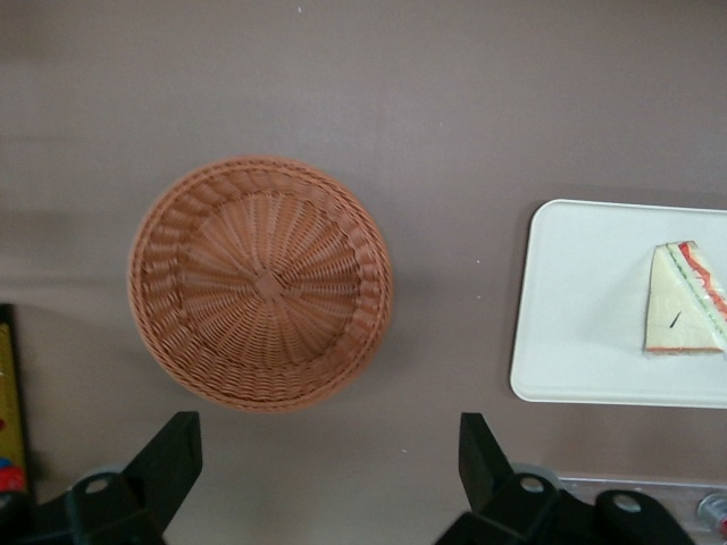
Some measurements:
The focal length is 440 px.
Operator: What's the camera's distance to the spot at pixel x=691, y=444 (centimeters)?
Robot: about 61.8 cm
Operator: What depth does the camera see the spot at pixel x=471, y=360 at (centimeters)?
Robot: about 57.8 cm
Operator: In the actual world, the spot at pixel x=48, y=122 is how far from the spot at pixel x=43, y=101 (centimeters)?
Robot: about 2.2 cm
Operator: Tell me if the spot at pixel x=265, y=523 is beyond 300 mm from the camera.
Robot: yes
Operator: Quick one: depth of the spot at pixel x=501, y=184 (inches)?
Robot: about 21.1 in
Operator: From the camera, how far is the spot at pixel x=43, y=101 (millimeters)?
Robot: about 496 mm
